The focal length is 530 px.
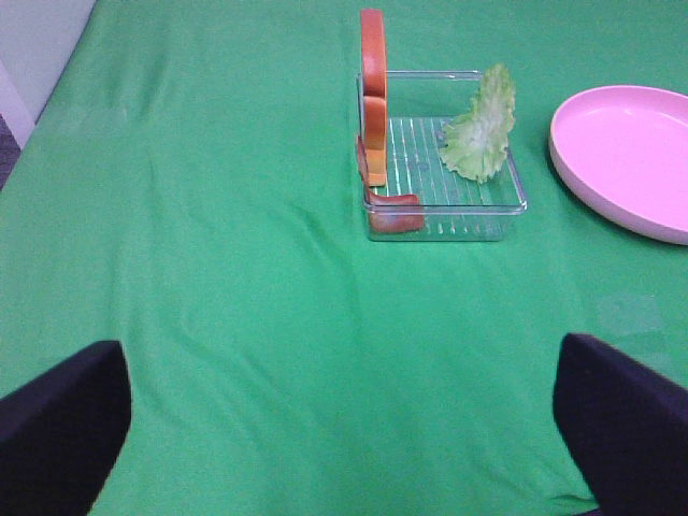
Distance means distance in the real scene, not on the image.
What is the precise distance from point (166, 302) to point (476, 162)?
306 millimetres

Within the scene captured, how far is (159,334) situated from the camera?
0.395 m

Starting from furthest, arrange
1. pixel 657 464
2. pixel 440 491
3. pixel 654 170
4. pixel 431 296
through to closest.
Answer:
pixel 654 170 → pixel 431 296 → pixel 440 491 → pixel 657 464

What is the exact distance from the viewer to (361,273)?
43.7cm

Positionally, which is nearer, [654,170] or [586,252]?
[586,252]

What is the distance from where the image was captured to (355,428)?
35.6 centimetres

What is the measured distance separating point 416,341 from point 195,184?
0.822 feet

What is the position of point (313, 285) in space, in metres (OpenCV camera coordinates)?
(-0.023, 0.041, 0.428)

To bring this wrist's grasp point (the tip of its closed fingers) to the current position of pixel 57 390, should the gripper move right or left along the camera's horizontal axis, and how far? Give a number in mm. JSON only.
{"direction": "left", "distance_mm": 49}

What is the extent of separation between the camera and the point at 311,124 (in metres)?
0.560

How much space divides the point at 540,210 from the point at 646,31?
1.266 feet

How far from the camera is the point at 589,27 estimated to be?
2.302ft

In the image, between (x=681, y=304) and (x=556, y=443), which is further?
(x=681, y=304)

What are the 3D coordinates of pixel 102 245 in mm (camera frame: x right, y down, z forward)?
(-200, 9, 446)

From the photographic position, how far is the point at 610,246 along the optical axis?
1.524ft

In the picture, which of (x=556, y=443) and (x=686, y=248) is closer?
(x=556, y=443)

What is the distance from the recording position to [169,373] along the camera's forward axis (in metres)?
0.376

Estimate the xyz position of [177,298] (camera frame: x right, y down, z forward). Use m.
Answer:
(-0.128, 0.050, 0.415)

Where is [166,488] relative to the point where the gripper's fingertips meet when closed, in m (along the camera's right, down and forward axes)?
(-0.108, 0.125, 0.209)

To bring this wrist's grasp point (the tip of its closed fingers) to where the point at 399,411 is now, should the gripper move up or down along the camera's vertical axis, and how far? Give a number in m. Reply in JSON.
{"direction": "down", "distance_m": 0.089}

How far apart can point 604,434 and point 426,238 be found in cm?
36.2

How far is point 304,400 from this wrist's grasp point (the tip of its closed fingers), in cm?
26.1

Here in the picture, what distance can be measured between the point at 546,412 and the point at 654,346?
0.107 m

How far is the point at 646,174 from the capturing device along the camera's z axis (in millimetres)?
516

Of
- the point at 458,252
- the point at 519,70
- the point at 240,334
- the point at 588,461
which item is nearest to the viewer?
the point at 588,461

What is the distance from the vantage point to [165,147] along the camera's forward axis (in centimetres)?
52.7

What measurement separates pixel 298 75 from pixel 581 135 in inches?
12.36
